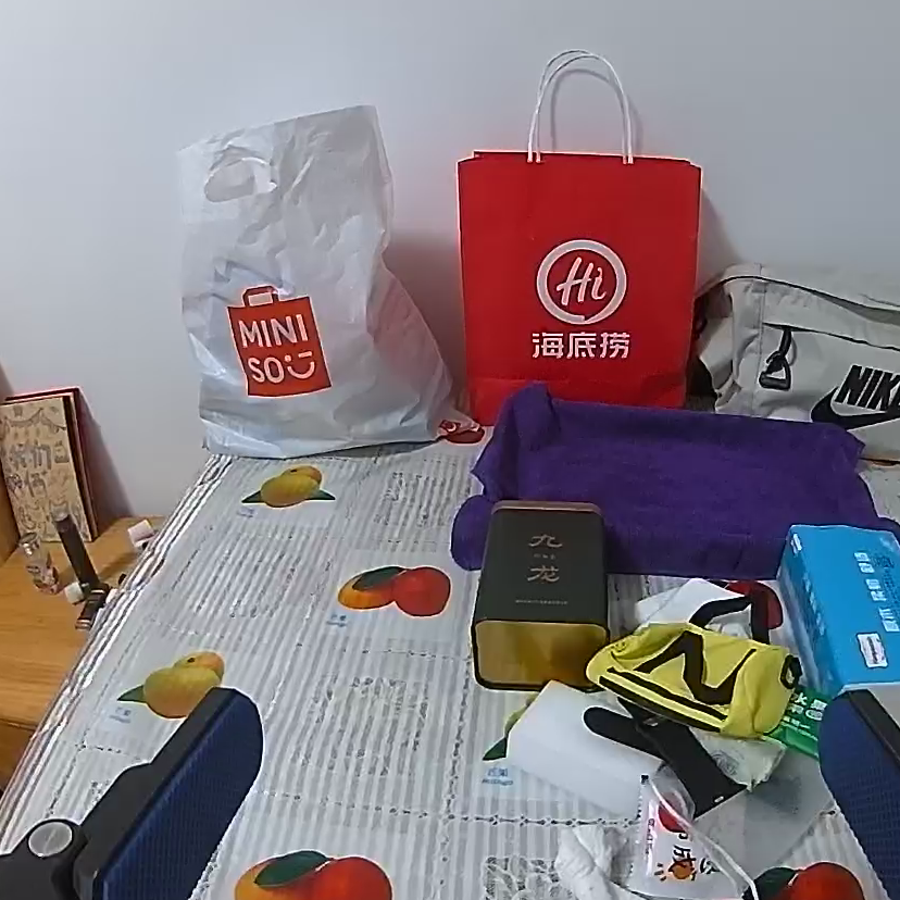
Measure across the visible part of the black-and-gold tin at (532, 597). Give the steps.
Real size ≈ 7.8 cm
Opposite edges: (476, 597), (607, 597)
Size in pixels = 607 - 476 = 131 px
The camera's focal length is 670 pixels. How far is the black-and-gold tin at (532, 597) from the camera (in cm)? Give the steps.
Depth = focal length · real size / size in pixels = 670 · 7.8 / 131 = 39.9 cm
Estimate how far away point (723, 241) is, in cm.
71.3
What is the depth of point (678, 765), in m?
0.325
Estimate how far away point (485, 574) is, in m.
0.414
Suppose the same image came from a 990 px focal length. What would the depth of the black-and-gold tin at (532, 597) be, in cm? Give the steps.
Depth = focal length · real size / size in pixels = 990 · 7.8 / 131 = 58.9 cm
